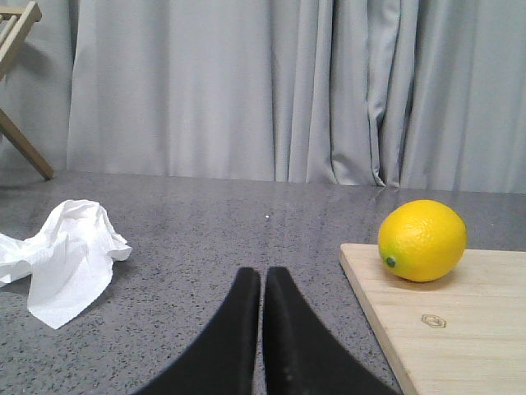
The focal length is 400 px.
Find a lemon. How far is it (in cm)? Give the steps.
Pixel: (422, 236)
Endpoints: (402, 277), (440, 202)
Size in pixels = √((440 - 402)² + (277 - 202)²) = 84 px
Actual size ≈ 7.6 cm
Depth = focal length × actual size / size in pixels = 400 × 7.6 / 84 = 36.2 cm
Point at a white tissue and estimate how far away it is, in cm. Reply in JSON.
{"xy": [70, 255], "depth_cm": 35.5}
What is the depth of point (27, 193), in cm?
59.8
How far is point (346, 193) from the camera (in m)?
0.696
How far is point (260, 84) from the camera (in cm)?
71.1
